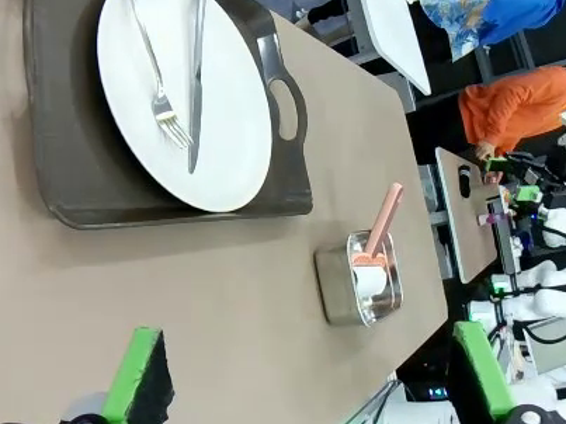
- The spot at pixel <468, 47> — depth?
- 211.4cm
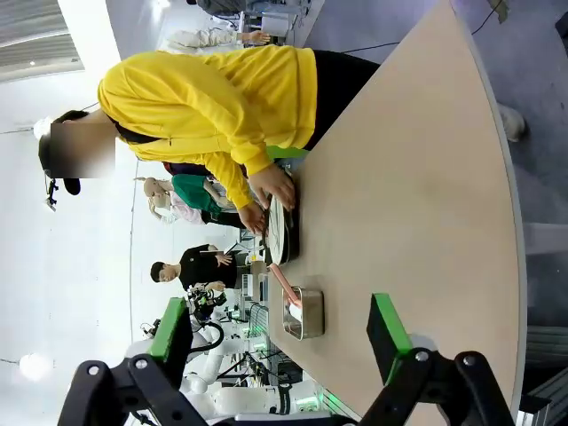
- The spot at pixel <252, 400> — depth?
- 103.6cm
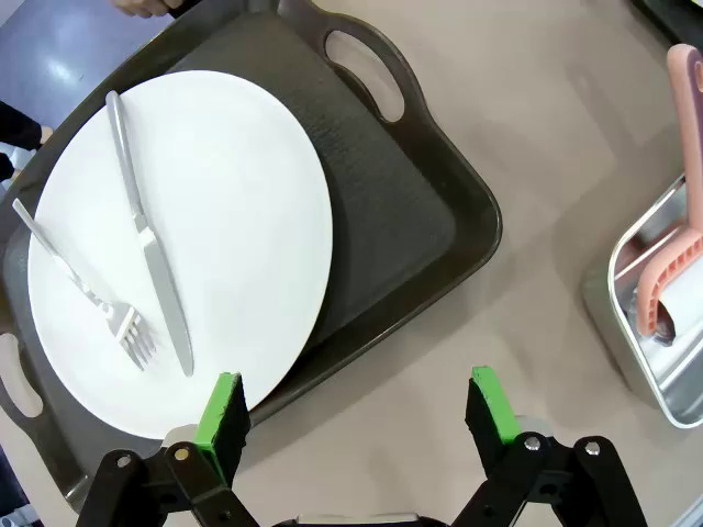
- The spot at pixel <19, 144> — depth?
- 115.1cm
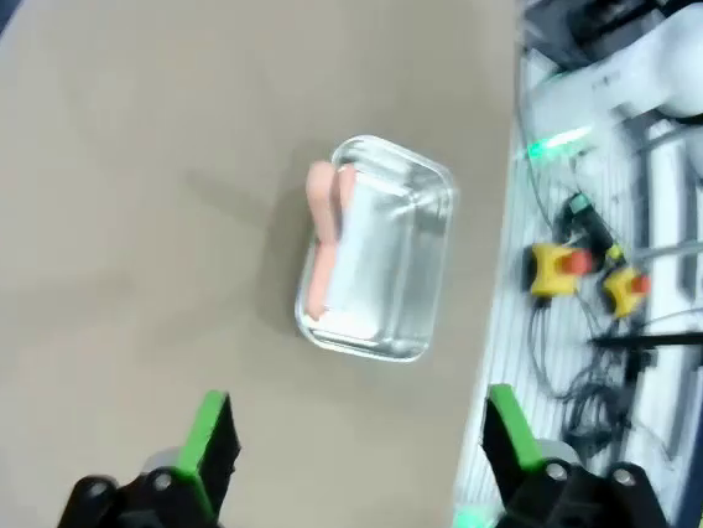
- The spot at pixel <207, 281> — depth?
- 37.0cm
